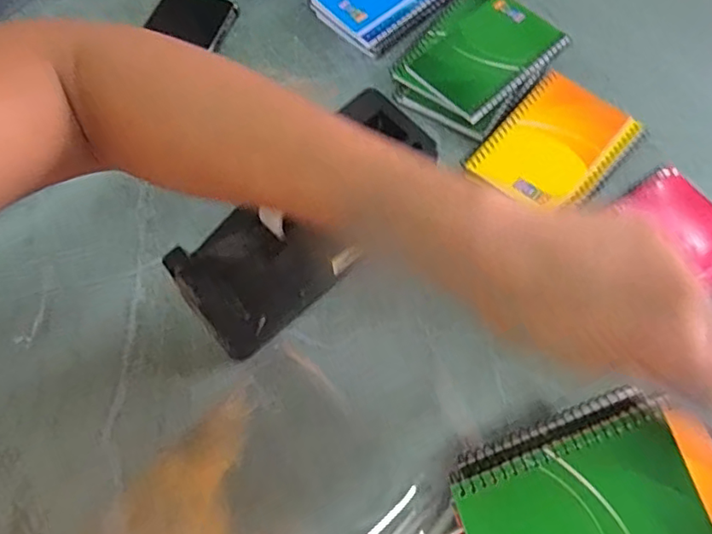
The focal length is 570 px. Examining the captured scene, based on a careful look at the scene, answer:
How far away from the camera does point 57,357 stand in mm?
451

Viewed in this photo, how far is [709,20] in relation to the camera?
55.0 centimetres

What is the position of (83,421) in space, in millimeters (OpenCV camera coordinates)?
(-200, 111, 432)

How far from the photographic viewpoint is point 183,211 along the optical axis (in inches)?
18.90

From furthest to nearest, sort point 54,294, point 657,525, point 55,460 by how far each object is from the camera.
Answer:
1. point 54,294
2. point 55,460
3. point 657,525

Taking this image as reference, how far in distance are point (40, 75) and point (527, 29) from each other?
0.432m

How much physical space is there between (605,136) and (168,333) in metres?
0.396

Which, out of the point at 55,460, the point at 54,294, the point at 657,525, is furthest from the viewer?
the point at 54,294

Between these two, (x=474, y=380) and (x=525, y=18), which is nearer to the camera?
(x=474, y=380)

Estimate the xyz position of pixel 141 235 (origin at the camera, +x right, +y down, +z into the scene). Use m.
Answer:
(-0.180, -0.029, 0.479)

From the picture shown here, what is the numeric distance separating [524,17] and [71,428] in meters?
0.517

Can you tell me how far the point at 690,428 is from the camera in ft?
1.169

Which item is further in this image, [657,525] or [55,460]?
[55,460]

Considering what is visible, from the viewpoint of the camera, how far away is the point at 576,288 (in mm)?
200

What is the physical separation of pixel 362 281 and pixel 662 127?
31.5 cm

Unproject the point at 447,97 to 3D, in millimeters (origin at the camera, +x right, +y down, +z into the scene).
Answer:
(79, -148, 480)

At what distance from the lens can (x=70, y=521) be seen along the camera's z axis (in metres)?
0.411

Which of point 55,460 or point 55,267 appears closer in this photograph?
point 55,460

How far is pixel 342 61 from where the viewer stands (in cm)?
53.8

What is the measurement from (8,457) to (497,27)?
0.531m

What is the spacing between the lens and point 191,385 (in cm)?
43.3

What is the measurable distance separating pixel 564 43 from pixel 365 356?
1.106ft

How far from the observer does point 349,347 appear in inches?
17.32
